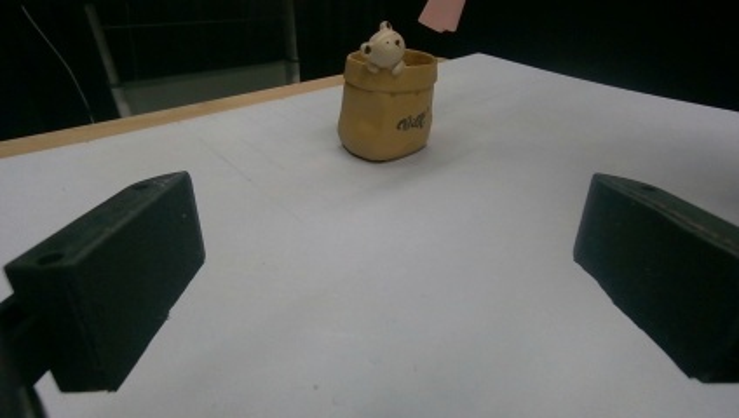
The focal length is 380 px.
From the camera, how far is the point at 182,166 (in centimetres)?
30.4

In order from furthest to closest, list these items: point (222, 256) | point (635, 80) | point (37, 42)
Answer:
point (37, 42)
point (635, 80)
point (222, 256)

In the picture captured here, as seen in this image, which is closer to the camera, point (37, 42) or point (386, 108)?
point (386, 108)

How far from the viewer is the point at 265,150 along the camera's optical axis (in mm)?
334

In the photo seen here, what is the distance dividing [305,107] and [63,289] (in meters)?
0.397

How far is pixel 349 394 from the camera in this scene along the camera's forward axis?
153mm

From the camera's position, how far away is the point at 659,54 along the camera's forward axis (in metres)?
0.594

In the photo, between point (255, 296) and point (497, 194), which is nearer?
point (255, 296)

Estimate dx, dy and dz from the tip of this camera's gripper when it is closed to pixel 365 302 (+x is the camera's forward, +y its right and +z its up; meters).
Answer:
(0.087, -0.007, -0.052)

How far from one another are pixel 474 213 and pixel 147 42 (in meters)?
1.637

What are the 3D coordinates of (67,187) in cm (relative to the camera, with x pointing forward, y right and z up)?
(27.2, -22.0, 1.6)

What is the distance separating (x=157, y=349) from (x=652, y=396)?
0.214 metres

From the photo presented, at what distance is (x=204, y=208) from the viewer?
258 mm

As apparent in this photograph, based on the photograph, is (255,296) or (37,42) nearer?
(255,296)

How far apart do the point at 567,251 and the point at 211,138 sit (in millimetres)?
307

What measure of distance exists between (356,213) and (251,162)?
11.2cm

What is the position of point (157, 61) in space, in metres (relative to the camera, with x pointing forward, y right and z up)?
(1.491, -0.844, 0.588)

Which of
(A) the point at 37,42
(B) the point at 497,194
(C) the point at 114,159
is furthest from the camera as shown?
(A) the point at 37,42

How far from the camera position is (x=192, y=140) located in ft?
1.133

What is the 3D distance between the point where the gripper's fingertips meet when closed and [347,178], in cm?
19.3

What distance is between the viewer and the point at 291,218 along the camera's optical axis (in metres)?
0.252

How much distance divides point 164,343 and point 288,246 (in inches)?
3.26

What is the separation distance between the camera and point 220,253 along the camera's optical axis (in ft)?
0.722

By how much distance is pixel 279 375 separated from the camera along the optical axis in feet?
0.522

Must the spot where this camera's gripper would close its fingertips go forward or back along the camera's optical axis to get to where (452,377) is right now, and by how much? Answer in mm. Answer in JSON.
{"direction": "forward", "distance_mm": 54}

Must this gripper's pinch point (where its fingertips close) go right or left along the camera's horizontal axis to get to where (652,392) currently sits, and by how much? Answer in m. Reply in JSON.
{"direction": "right", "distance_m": 0.115}

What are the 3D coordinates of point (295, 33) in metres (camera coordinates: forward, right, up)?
(1.752, -0.348, 0.818)
